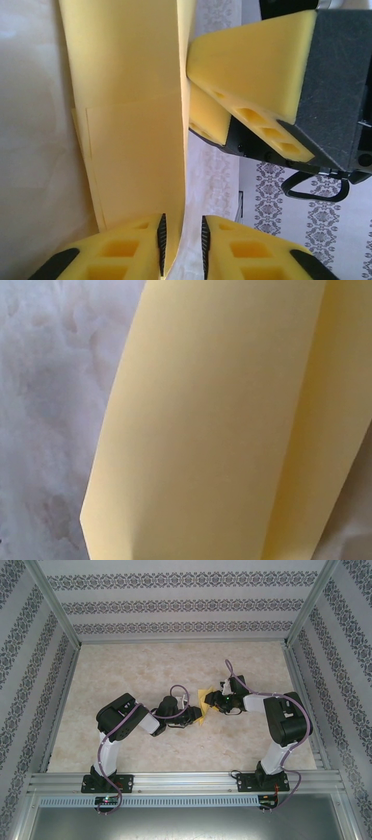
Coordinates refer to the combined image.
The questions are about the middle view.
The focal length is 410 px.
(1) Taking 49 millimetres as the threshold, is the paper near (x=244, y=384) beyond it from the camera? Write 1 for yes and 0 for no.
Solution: 1
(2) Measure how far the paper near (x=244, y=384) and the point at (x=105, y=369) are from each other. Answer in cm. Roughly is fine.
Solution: ~8 centimetres.
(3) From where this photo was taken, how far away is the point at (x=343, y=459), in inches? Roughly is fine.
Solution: ~3 inches.
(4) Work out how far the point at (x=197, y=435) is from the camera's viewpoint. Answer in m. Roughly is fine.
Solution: ~0.10 metres.
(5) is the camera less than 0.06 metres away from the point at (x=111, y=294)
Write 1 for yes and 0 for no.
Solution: 0
